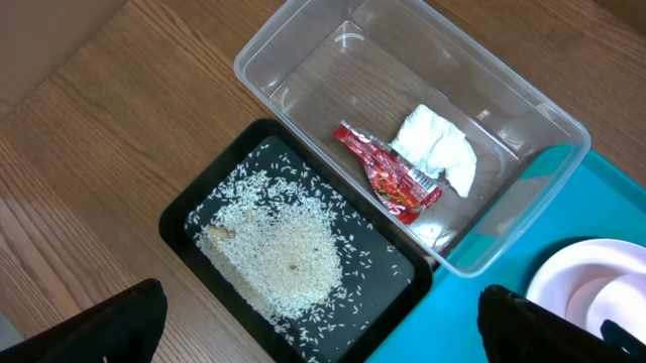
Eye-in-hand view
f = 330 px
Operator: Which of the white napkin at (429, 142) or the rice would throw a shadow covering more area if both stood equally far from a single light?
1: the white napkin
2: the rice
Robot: 2
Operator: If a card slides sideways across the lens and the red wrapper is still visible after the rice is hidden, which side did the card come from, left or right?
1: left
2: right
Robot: 1
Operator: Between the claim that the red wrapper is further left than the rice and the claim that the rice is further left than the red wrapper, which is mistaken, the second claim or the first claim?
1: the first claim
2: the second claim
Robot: 1
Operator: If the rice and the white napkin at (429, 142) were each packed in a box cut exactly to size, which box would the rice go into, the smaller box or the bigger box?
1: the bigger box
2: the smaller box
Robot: 1
